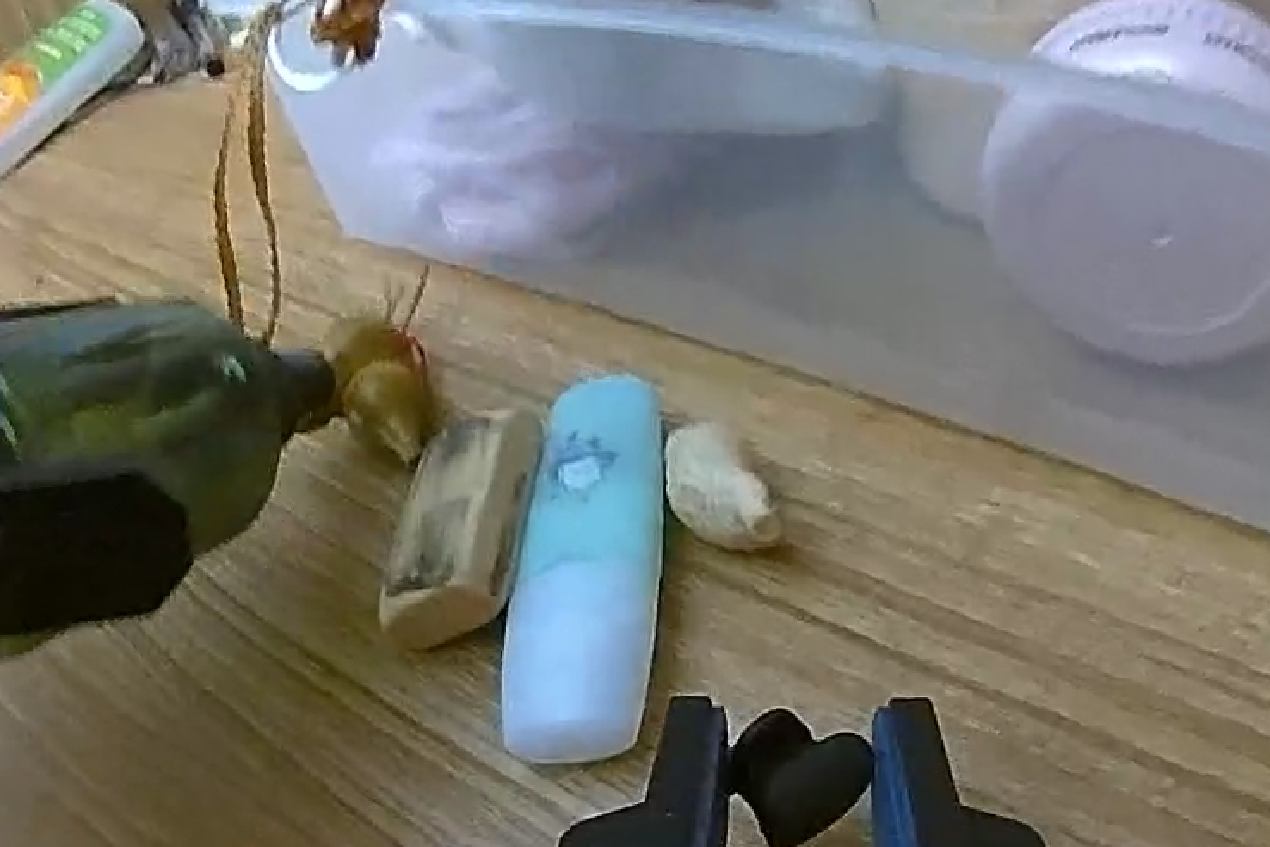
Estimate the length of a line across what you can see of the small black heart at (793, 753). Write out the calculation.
Actual span ~ 1.6 cm
Endpoints: (769, 713), (837, 824)
Apparent span = sqrt((837 - 769)**2 + (824 - 713)**2) = 130 px
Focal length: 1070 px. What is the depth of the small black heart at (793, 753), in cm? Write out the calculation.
Depth = focal length * actual span / apparent span = 1070 * 1.6 / 130 = 13.2 cm
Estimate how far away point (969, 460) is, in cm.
18.2
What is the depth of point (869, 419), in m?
0.19
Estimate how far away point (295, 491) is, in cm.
19.7
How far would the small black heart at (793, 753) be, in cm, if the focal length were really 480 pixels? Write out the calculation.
Depth = focal length * actual span / apparent span = 480 * 1.6 / 130 = 5.9 cm
